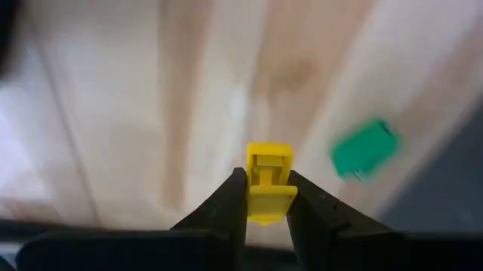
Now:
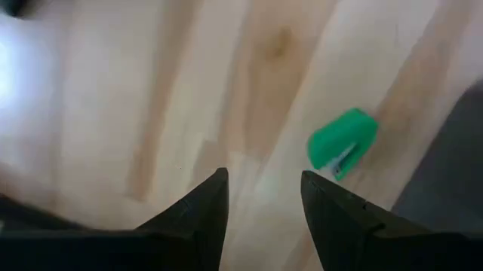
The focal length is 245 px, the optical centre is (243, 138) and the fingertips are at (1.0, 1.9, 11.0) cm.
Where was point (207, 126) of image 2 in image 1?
[230, 147]
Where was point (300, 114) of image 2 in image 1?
[323, 128]
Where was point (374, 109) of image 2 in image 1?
[396, 116]
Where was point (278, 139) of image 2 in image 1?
[303, 150]
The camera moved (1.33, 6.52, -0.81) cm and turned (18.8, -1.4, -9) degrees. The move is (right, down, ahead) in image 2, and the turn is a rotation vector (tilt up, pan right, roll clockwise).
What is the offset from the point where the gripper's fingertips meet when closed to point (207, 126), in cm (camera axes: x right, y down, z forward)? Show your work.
Match in image 1: (230, 147)
Lens distortion: small
With the camera's turn undone = (230, 147) rotated by (-18.8, 1.4, 9) degrees = (227, 229)
Shift in y = 229 - 126 = 103 px
Pixels from centre = 229 - 138 = 91 px
Depth = (focal length * move down - pixels from centre * move ahead) / shift = (245 * 6.52 - 91 * (-0.81)) / 103 = (1597.4 - (-73.71)) / 103 = 1671.11 / 103 = 16.2 cm
Right of the camera = (x - centre x) * depth / focal length = (207 - 243) * 16.2 / 245 = -2.4 cm
Down from the camera = (y - centre y) * depth / focal length = (126 - 138) * 16.2 / 245 = -0.8 cm
Offset = (right, down, depth) - fingertips = (-2.4, -0.8, 16.2) - (1.0, 1.9, 11.0) = (-3.4, -2.7, 5.2) cm
If I closed now, would that point be between the fingertips? no
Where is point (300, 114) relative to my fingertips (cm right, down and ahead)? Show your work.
Match in image 1: (323, 128)
Lens distortion: small
With the camera's turn undone = (323, 128) rotated by (-18.8, 1.4, 9) degrees = (328, 225)
Shift in y = 225 - 114 = 111 px
Pixels from centre = 225 - 138 = 87 px
Depth = (focal length * move down - pixels from centre * move ahead) / shift = (245 * 6.52 - 87 * (-0.81)) / 111 = (1597.4 - (-70.47)) / 111 = 1667.87 / 111 = 15.0 cm
Right of the camera = (x - centre x) * depth / focal length = (300 - 243) * 15.0 / 245 = 3.5 cm
Down from the camera = (y - centre y) * depth / focal length = (114 - 138) * 15.0 / 245 = -1.5 cm
Offset = (right, down, depth) - fingertips = (3.5, -1.5, 15.0) - (1.0, 1.9, 11.0) = (2.5, -3.4, 4.0) cm
If I closed now, would that point be between the fingertips? no
